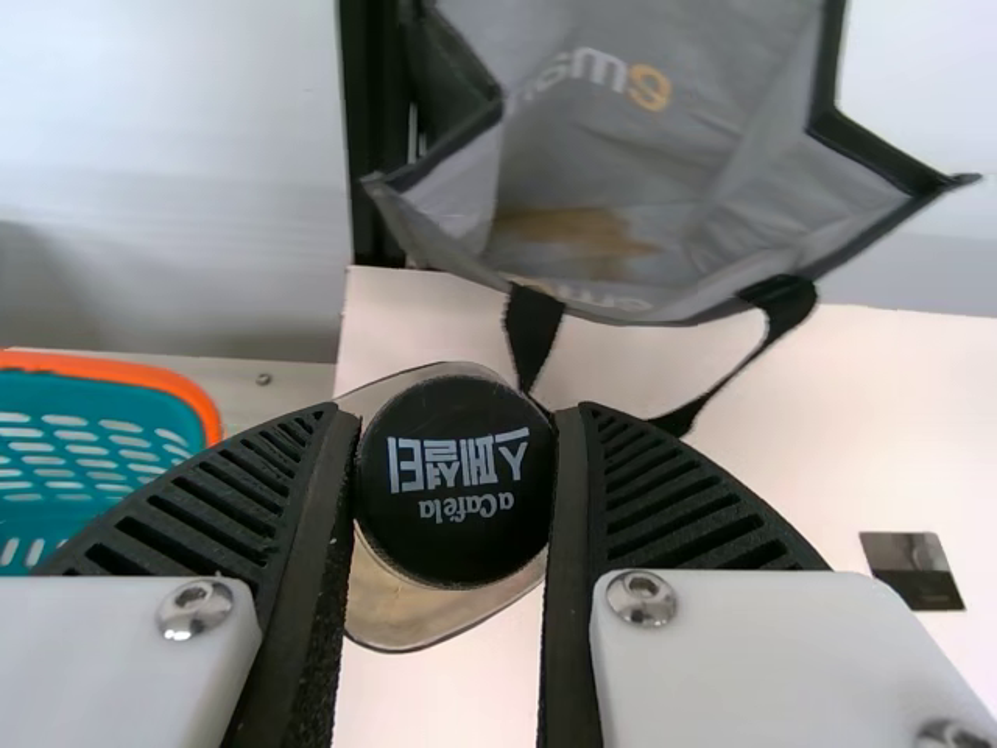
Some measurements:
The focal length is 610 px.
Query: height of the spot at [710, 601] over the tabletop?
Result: About 12.0 in
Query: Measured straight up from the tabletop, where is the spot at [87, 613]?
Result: About 11.7 in
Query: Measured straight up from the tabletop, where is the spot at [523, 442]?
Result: About 10.5 in
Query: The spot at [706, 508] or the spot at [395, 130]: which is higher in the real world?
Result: The spot at [706, 508]
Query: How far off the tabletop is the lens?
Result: About 14.6 in
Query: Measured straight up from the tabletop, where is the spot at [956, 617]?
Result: About 0.0 in
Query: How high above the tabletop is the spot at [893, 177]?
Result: About 8.3 in
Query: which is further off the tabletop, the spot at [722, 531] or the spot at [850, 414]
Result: The spot at [722, 531]
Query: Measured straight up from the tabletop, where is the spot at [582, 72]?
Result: About 3.8 in
